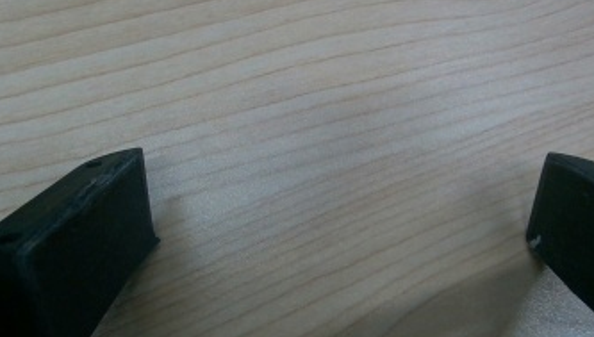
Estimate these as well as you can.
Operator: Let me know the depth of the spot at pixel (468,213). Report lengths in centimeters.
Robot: 9.9 cm.
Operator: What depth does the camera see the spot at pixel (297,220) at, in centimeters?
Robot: 9.9 cm.
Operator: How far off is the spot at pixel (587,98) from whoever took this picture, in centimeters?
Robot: 11.2 cm.
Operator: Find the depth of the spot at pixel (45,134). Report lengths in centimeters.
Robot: 10.9 cm.
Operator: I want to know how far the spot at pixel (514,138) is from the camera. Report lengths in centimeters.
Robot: 10.7 cm.
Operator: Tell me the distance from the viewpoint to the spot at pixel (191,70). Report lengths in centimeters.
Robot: 11.6 cm.
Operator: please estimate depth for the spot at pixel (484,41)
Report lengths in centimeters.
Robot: 11.9 cm.
